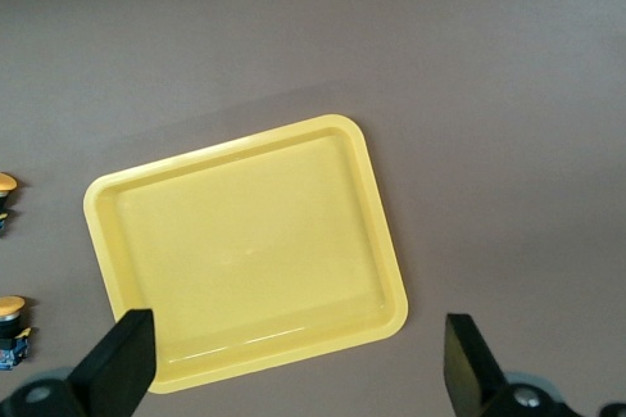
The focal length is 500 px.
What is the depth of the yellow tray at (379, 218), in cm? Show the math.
Physical size ≈ 33.4 cm
Edge pixels: (108, 293), (386, 218)
Size in the image = √((386 - 108)² + (293 - 218)²) = 288 px
Distance from the camera = focal length · physical size / size in the image = 500 · 33.4 / 288 = 58.0 cm
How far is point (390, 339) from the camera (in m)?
0.596
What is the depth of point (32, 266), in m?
0.604
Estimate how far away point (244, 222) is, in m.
0.595
